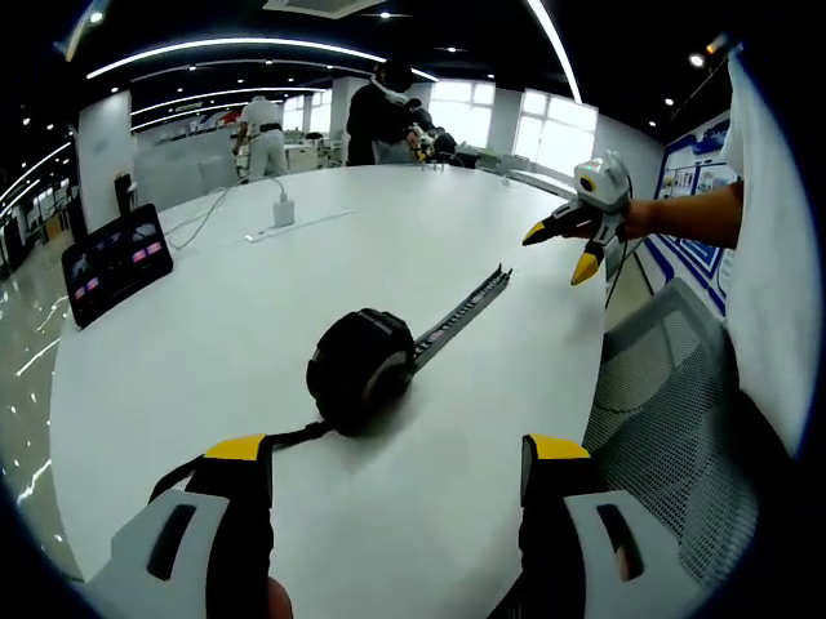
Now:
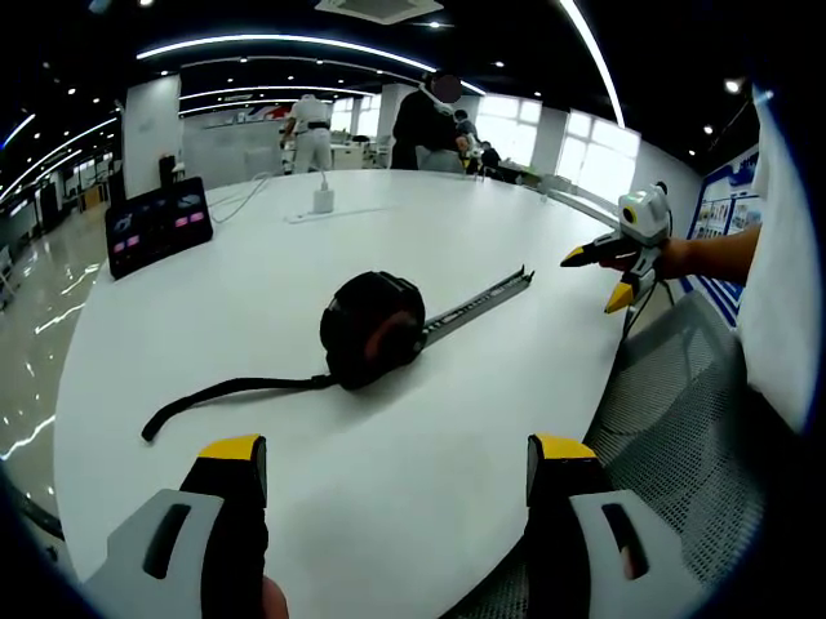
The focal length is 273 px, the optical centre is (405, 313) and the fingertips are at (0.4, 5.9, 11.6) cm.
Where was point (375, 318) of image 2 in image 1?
[368, 366]
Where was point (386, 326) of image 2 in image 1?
[380, 372]
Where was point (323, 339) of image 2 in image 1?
[311, 388]
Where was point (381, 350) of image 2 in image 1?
[376, 392]
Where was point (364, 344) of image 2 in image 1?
[360, 393]
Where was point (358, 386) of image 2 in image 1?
[357, 431]
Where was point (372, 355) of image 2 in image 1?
[369, 400]
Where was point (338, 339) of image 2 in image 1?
[331, 390]
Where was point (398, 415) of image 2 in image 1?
[397, 449]
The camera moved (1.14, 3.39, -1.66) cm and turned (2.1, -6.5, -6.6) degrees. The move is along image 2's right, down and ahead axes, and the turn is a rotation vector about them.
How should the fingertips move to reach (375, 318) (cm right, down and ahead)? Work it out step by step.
Same point in image 1: (368, 366)
Lens distortion: small
Corrected for the turn = (368, 366) rotated by (-2.1, 6.5, 6.6) degrees = (393, 373)
Disparity in y = 373 - 318 = 55 px
Pixels from centre = 373 - 313 = 60 px
Depth = (focal length * move down - pixels from centre * move ahead) / disparity = (273 * 3.39 - 60 * (-1.66)) / 55 = (925.47 - (-99.6)) / 55 = 1025.07 / 55 = 18.6 cm
Right of the camera = (x - centre x) * depth / focal length = (375 - 405) * 18.6 / 273 = -2.0 cm
Down from the camera = (y - centre y) * depth / focal length = (318 - 313) * 18.6 / 273 = 0.3 cm
Offset = (right, down, depth) - fingertips = (-2.0, 0.3, 18.6) - (0.4, 5.9, 11.6) = (-2.4, -5.6, 7.0) cm
Between the fingers? no
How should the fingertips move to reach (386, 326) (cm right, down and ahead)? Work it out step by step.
Same point in image 1: (380, 372)
Lens distortion: small
Corrected for the turn = (380, 372) rotated by (-2.1, 6.5, 6.6) degrees = (404, 381)
Disparity in y = 381 - 326 = 55 px
Pixels from centre = 381 - 313 = 68 px
Depth = (focal length * move down - pixels from centre * move ahead) / disparity = (273 * 3.39 - 68 * (-1.66)) / 55 = (925.47 - (-112.88)) / 55 = 1038.35 / 55 = 18.9 cm
Right of the camera = (x - centre x) * depth / focal length = (386 - 405) * 18.9 / 273 = -1.3 cm
Down from the camera = (y - centre y) * depth / focal length = (326 - 313) * 18.9 / 273 = 0.9 cm
Offset = (right, down, depth) - fingertips = (-1.3, 0.9, 18.9) - (0.4, 5.9, 11.6) = (-1.7, -5.0, 7.3) cm
Between the fingers? no
